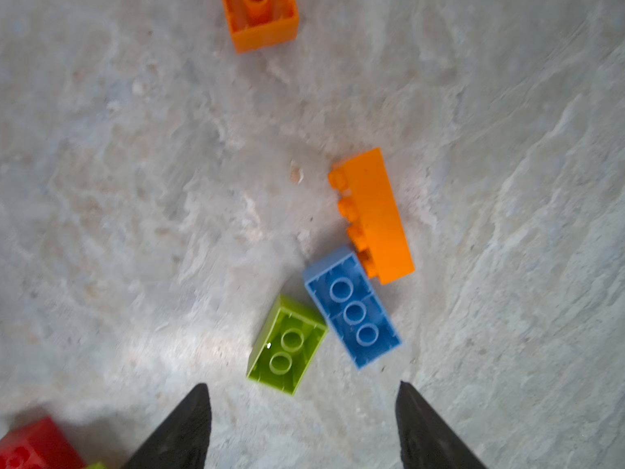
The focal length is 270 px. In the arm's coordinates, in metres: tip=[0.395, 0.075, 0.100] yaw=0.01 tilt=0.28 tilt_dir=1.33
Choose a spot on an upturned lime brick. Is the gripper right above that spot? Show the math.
Upturned lime brick: pixel (287, 346)
Where the gripper would land: (292, 306)
Offset right in the image ~ -0.002 m
Offset up in the image ~ -0.023 m
Image right, in the arm's axes = (cos(yaw), sin(yaw)) = (cos(0.01), sin(0.01)) = (1.000, 0.010)
Image up, in the arm's axes = (-sin(yaw), cos(yaw)) = (-0.010, 1.000)
Move = offset right * image right + offset up * image up = -0.002 * (1.000, 0.010) + (-0.023) * (-0.010, 1.000) = (-0.002, -0.023) m
Target = tip + move = (0.395, 0.075) + (-0.002, -0.023) = (0.393, 0.052) m
Length of the move = sqrt((-0.002)**2 + (-0.023)**2) = 0.023 m
Lined up (within 0.02 m)? 0.023 >= 0.02, so no
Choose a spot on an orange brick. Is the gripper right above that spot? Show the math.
Orange brick: pixel (375, 217)
Where the gripper would land: (292, 306)
Offset right in the image ~ 0.043 m
Offset up in the image ~ 0.052 m
Image right, in the arm's axes = (cos(yaw), sin(yaw)) = (cos(0.01), sin(0.01)) = (1.000, 0.010)
Image up, in the arm's axes = (-sin(yaw), cos(yaw)) = (-0.010, 1.000)
Move = offset right * image right + offset up * image up = 0.043 * (1.000, 0.010) + 0.052 * (-0.010, 1.000) = (0.042, 0.052) m
Target = tip + move = (0.395, 0.075) + (0.042, 0.052) = (0.437, 0.127) m
Length of the move = sqrt(0.042**2 + 0.052**2) = 0.067 m
Lined up (within 0.02 m)? 0.067 >= 0.02, so no
